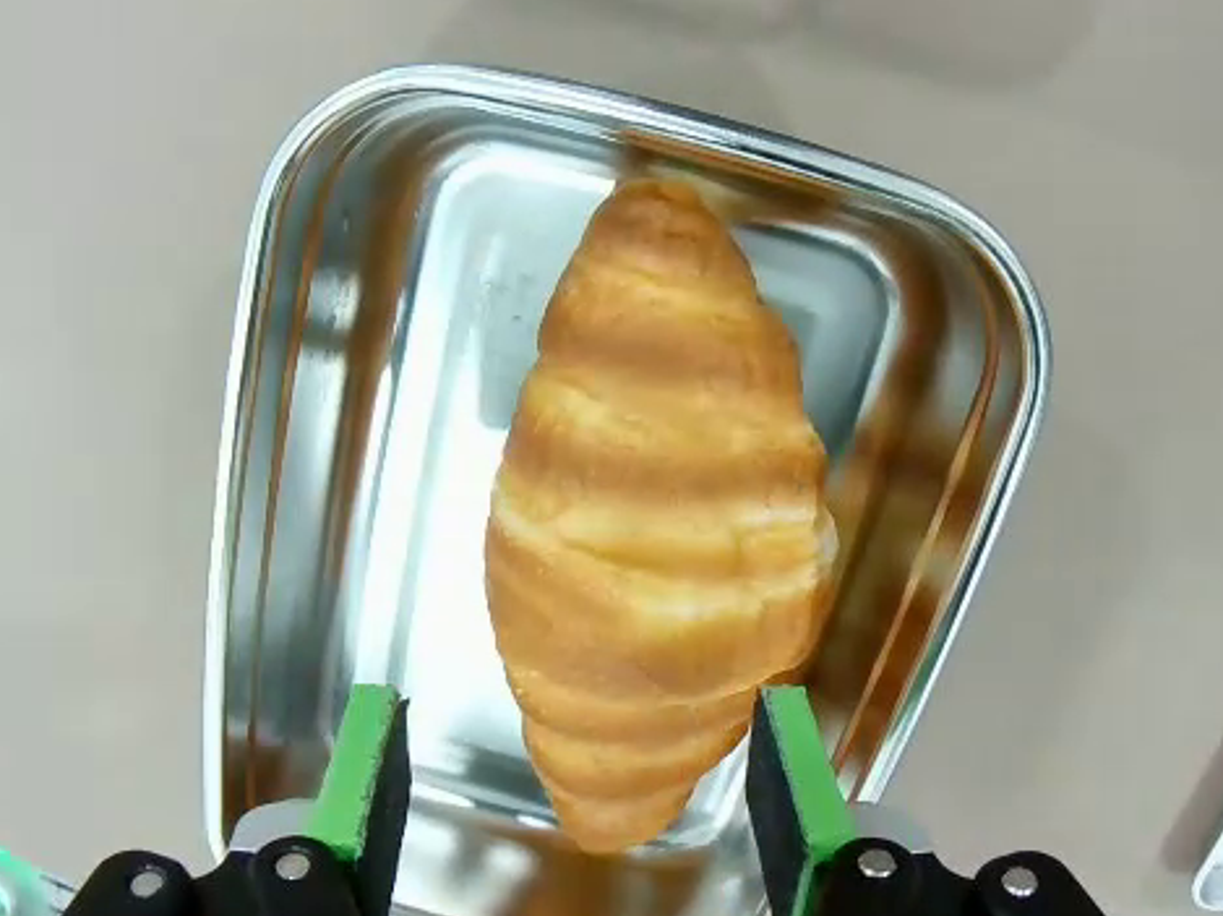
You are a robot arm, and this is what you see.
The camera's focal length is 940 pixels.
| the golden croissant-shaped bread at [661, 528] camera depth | 16 centimeters. |
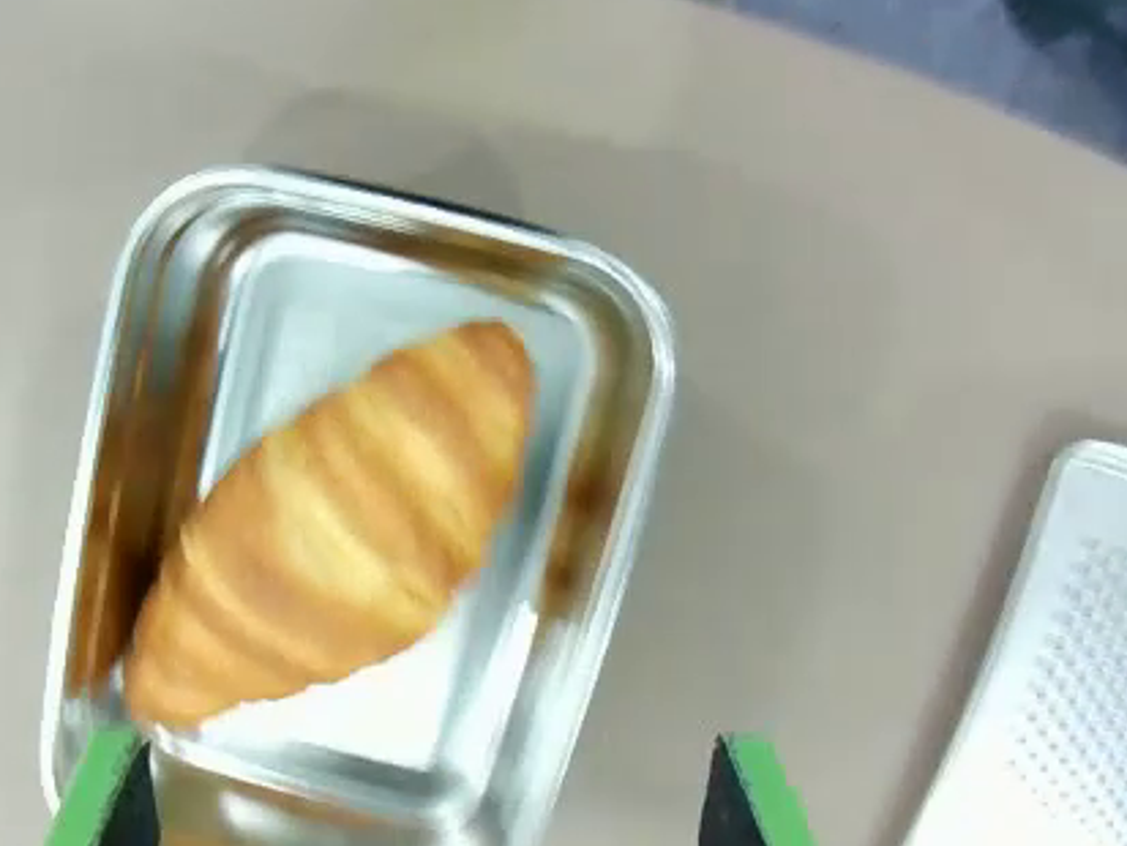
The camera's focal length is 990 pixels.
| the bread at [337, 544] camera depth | 23 centimeters. |
